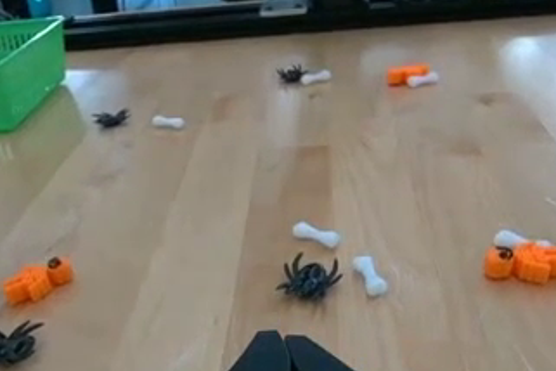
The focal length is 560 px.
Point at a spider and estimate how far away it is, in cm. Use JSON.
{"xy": [309, 283], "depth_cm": 25.3}
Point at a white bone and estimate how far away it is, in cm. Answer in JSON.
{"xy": [303, 229], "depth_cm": 28.6}
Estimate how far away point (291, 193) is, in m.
0.329
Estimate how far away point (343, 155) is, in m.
0.361
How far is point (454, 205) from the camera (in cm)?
30.0
